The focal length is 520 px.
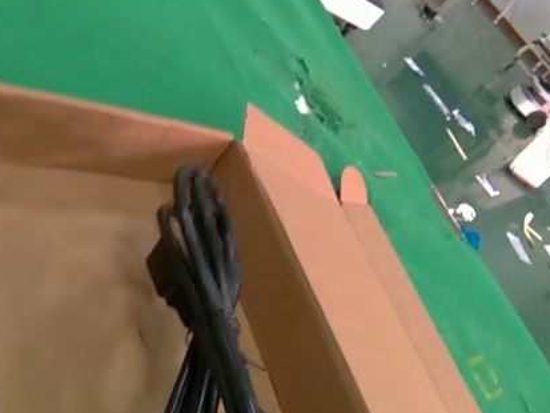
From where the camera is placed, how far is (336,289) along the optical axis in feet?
1.14

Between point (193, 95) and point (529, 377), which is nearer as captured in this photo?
point (193, 95)

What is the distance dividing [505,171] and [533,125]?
1.68 meters

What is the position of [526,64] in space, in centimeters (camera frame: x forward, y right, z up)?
(661.6, 295.2, 166.5)

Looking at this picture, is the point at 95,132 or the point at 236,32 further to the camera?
the point at 236,32

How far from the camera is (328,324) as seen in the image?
0.30m

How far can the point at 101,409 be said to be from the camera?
0.766 ft

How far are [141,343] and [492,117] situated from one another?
4.49 meters

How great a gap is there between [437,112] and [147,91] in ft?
11.04

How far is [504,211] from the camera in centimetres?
319.7

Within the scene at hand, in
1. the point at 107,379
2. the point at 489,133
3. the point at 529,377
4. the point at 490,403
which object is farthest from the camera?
the point at 489,133

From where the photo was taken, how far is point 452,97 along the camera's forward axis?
3.96 m

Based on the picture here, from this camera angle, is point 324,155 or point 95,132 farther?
point 324,155

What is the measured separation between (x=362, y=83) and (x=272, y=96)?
0.24 meters

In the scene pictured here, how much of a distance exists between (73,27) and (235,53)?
19.1cm

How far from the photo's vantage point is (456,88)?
4.20 meters

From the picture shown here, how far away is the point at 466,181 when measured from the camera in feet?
10.16

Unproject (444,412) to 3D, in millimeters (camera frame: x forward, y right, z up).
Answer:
(408, 130, -160)

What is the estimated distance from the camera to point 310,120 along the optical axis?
1.882 ft

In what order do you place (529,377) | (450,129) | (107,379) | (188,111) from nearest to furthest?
(107,379), (188,111), (529,377), (450,129)

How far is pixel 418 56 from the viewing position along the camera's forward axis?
4.09 meters

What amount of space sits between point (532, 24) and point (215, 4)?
7190 mm

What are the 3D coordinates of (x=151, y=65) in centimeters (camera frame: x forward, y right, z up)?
(43.8, -10.4, 11.8)
